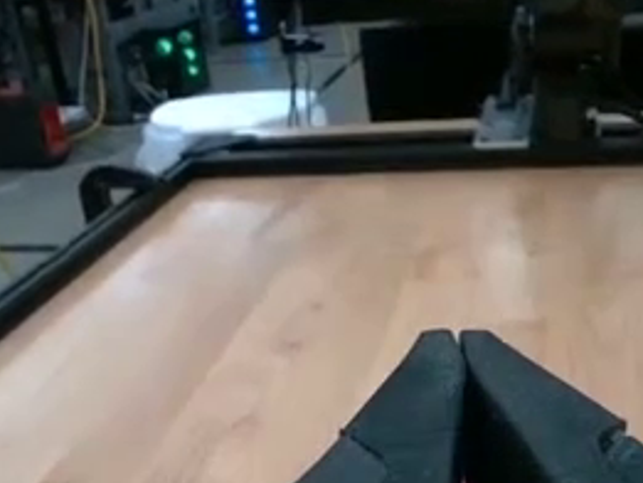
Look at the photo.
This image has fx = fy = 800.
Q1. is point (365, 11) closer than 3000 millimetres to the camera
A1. yes

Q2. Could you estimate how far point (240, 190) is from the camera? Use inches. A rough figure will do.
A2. Roughly 32 inches from the viewpoint.

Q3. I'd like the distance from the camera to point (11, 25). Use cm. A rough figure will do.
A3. 446 centimetres from the camera.

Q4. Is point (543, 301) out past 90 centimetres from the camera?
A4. no

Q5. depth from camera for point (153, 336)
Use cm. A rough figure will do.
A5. It's roughly 55 centimetres from the lens.

